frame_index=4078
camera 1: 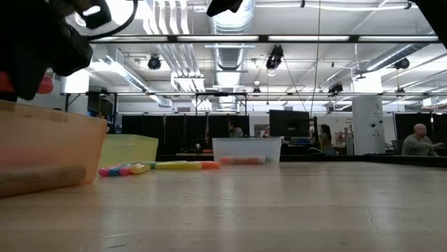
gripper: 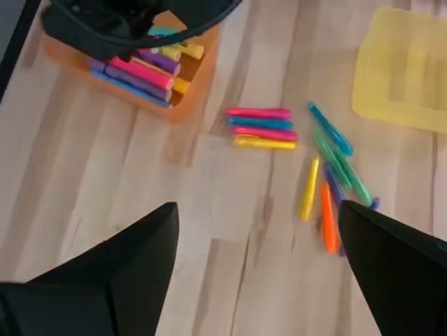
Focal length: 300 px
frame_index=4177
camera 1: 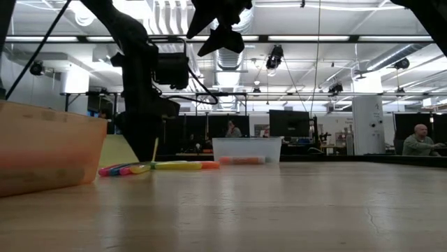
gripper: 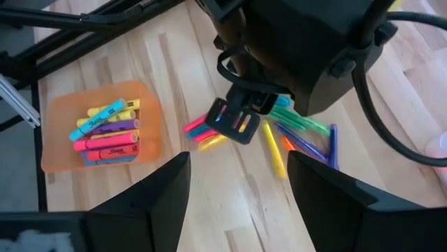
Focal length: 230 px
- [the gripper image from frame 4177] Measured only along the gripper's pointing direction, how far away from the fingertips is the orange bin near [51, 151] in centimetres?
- ~23.8 cm.
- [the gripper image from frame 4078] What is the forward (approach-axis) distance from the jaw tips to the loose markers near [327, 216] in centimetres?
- ~23.3 cm.
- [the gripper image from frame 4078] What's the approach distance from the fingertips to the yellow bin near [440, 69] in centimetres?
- ~35.2 cm.
